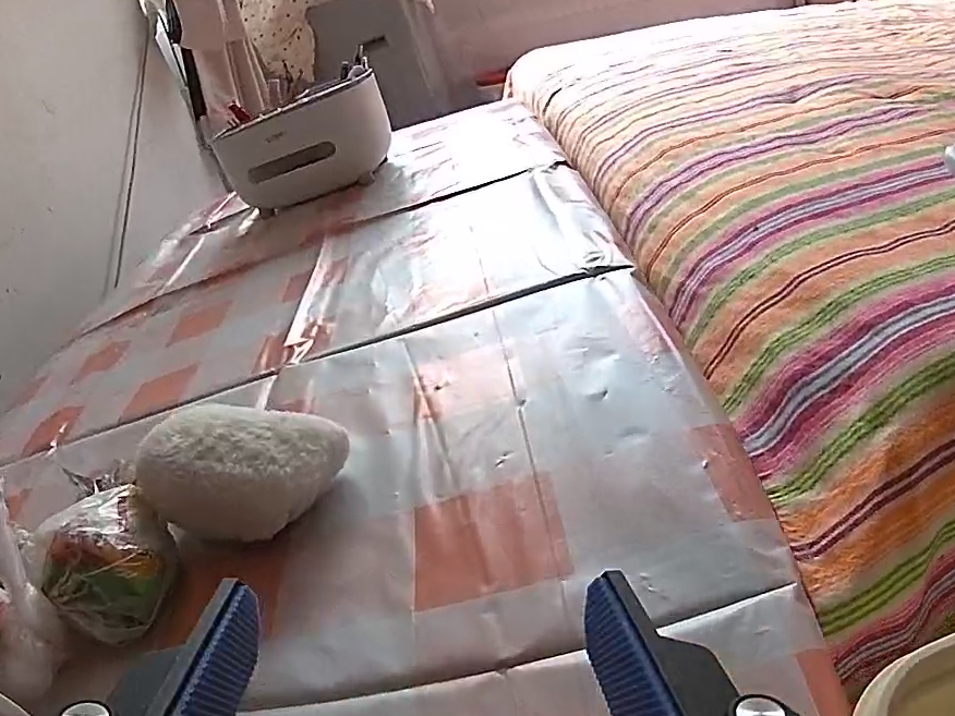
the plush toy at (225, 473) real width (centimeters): 5.8
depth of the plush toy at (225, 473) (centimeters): 26.3
